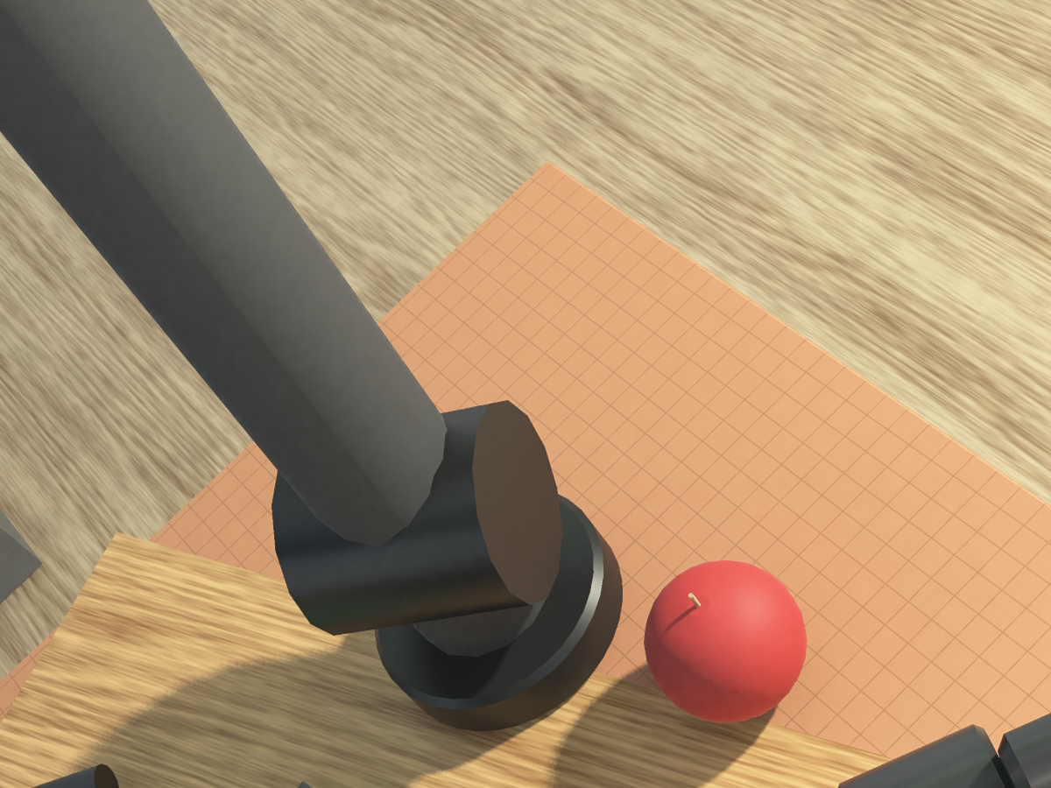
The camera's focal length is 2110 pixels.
What distance is the spot at (744, 601) from the camera at? Round it. -> 1.04 m
Find the distance between the spot at (335, 583) and the camera. Round it. -> 1.07 m
Give me the depth of the spot at (124, 303). Round it. -> 2.47 m
Depth to the spot at (144, 222), please. Round it. -> 0.89 m
Is the spot at (253, 453) more in the foreground than the spot at (453, 708)? -> no
In the actual world, the spot at (144, 222) is how far from the spot at (744, 601)? Round it. -> 0.35 m
What's the length of the vector from the spot at (124, 303) to the spot at (453, 708)? Round it. -> 1.44 m
Give me the depth of the spot at (101, 282). Round it. -> 2.51 m
